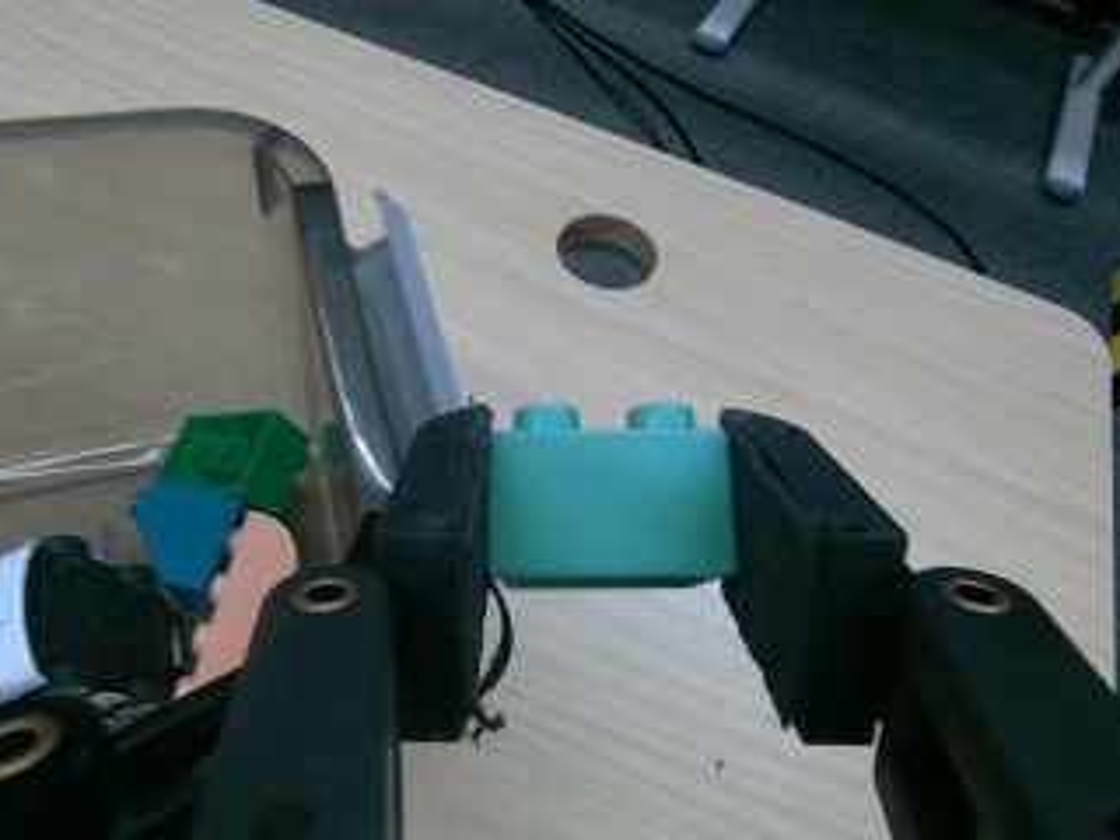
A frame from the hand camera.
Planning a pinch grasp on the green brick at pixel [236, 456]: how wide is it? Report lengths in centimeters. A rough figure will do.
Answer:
about 3 centimeters
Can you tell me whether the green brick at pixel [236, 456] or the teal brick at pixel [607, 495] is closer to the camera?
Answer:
the teal brick
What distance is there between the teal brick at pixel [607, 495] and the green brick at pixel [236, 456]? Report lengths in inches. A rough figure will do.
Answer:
about 8 inches
